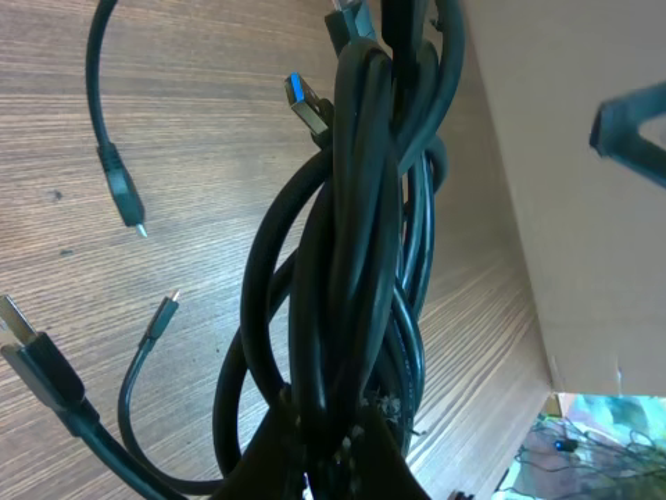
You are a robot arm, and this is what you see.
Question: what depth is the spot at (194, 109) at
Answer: about 35.3 cm

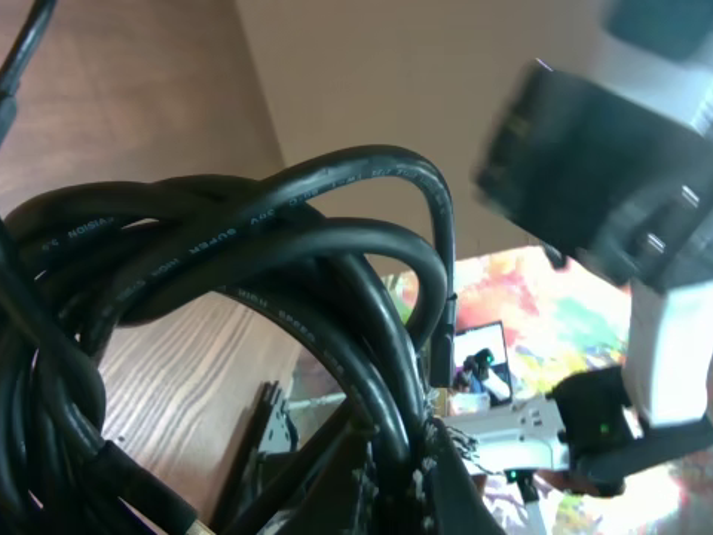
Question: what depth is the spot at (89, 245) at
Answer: about 9.6 cm

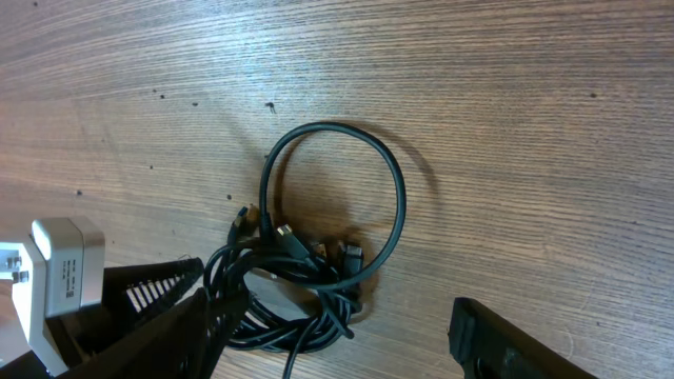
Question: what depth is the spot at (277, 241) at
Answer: about 25.7 cm

